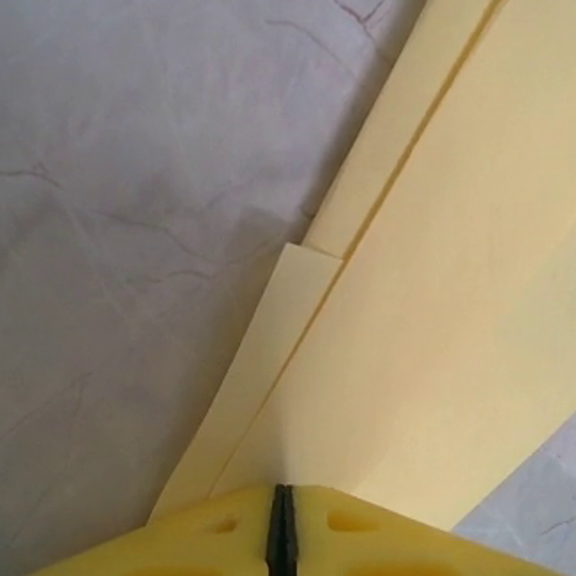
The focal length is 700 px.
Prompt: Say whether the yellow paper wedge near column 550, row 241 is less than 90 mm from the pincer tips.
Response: Yes

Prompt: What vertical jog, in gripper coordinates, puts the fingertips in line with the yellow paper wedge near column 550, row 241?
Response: Up by 25 mm

